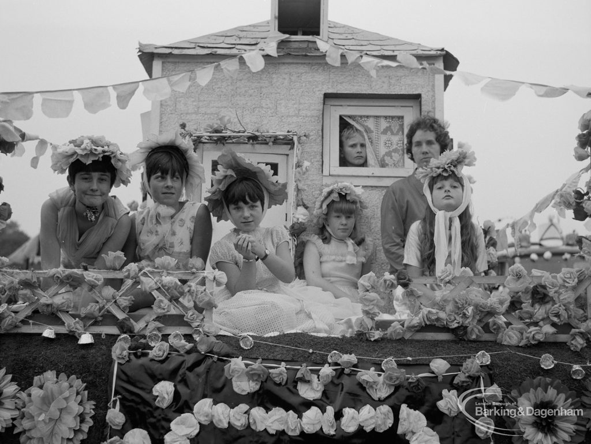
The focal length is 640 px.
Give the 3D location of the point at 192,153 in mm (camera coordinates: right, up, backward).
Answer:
(-684, 452, -4254)

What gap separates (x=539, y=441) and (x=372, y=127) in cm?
389

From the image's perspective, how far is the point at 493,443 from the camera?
2834mm

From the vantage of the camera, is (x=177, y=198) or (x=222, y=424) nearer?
(x=222, y=424)

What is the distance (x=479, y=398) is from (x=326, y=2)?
186 inches

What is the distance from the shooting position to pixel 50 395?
2.85 m

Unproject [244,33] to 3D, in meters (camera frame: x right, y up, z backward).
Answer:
(-0.53, 1.96, -6.66)

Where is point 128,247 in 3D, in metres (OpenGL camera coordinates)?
(-1.05, -0.16, -4.05)

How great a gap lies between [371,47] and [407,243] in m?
2.60

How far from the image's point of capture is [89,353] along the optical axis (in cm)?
300

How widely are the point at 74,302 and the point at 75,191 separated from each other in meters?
0.87

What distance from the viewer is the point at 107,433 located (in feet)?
9.44

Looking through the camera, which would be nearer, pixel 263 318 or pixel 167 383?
pixel 167 383

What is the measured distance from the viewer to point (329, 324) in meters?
3.85

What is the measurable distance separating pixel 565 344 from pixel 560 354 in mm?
103

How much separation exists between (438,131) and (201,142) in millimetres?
2220

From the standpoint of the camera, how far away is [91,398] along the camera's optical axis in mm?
2938

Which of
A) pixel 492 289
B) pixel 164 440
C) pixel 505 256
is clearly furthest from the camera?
pixel 505 256

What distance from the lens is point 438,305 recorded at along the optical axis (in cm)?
319

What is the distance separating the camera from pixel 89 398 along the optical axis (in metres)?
2.94

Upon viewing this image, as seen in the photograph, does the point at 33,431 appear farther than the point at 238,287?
No

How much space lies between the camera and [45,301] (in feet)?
10.1

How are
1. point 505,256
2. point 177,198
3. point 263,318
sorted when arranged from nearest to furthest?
1. point 263,318
2. point 177,198
3. point 505,256
